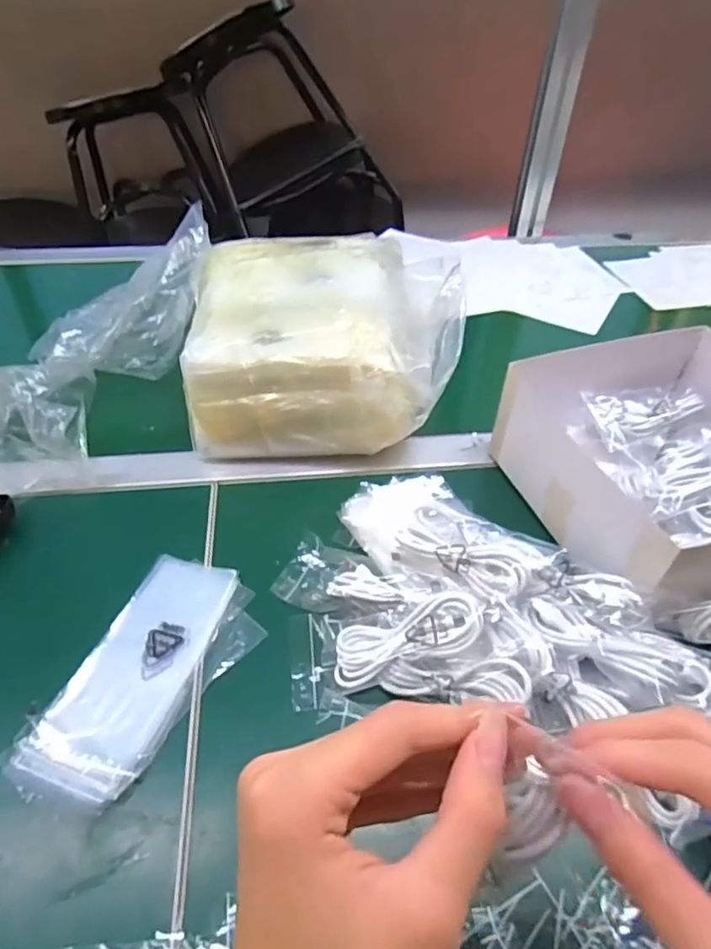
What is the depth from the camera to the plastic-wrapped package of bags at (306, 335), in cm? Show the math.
Opposite edges: (183, 347), (461, 347)
Physical size parallel to the image plane ≈ 26.3 cm
Size in the image = 461 − 183 = 278 px
Focal length ≈ 590 px
Distance = focal length × physical size ÷ size in the image = 590 × 26.3 ÷ 278 = 55.8 cm
